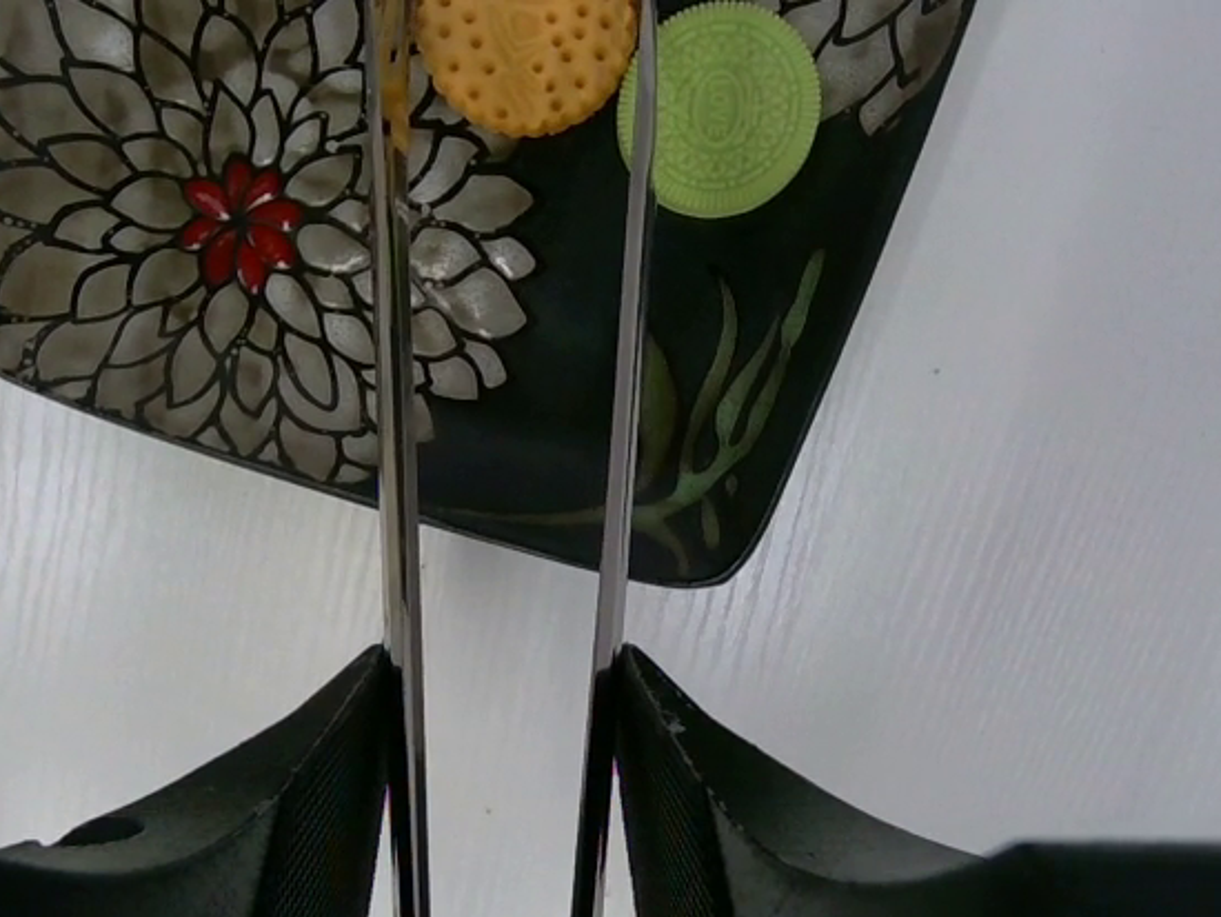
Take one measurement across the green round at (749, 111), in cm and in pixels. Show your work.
Actual size ≈ 3.5 cm
Opposite edges: (657, 108), (819, 114)
Apparent size = √((819 - 657)² + (114 - 108)²) = 162 px
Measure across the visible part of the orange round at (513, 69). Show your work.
Actual size ≈ 4.3 cm
Opposite edges: (427, 69), (624, 69)
Apparent size = 624 - 427 = 197 px
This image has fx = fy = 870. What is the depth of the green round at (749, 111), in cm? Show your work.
Distance = focal length · actual size / apparent size = 870 · 3.5 / 162 = 18.8 cm
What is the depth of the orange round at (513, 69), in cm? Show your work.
Distance = focal length · actual size / apparent size = 870 · 4.3 / 197 = 19.0 cm
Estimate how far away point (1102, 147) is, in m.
0.21
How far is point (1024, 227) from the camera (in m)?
0.21
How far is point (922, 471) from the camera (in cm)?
22.7
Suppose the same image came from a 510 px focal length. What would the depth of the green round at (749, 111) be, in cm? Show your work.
Distance = focal length · actual size / apparent size = 510 · 3.5 / 162 = 11.0 cm
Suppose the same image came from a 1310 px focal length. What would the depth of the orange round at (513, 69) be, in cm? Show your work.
Distance = focal length · actual size / apparent size = 1310 · 4.3 / 197 = 28.6 cm
